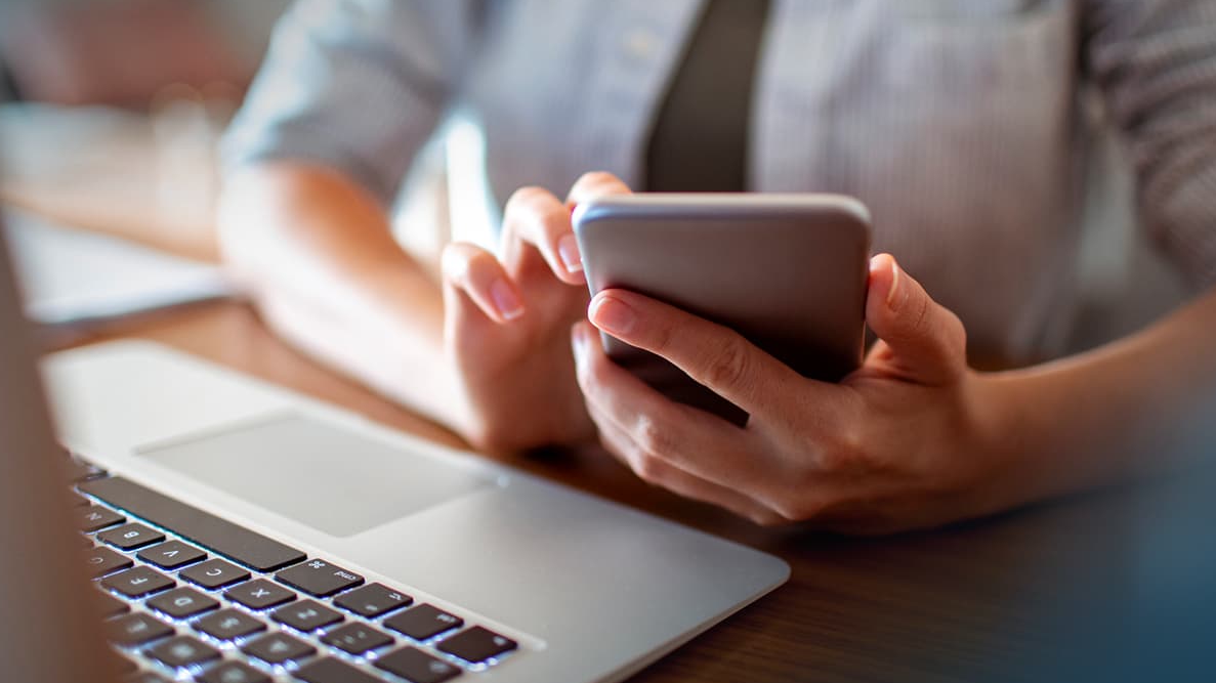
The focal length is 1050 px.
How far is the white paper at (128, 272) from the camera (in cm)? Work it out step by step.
Opposite edges: (5, 233), (229, 294)
True span ≈ 13.8 cm
Span in pixels = √((229 − 5)² + (294 − 233)²) = 232 px
Distance = focal length × true span / span in pixels = 1050 × 13.8 / 232 = 62.5 cm
